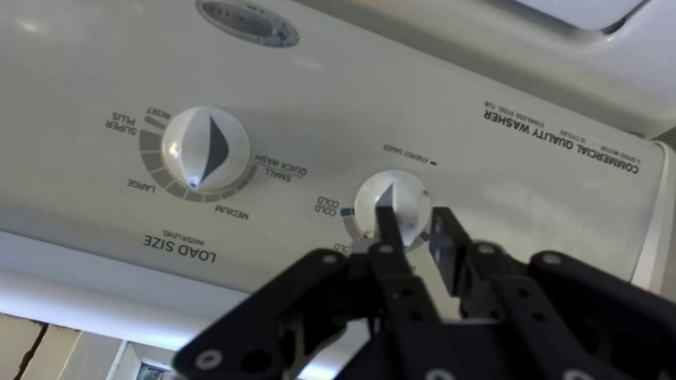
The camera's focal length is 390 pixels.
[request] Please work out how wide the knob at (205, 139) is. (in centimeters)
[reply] About 4.0 cm
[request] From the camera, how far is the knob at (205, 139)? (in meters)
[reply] About 0.164 m
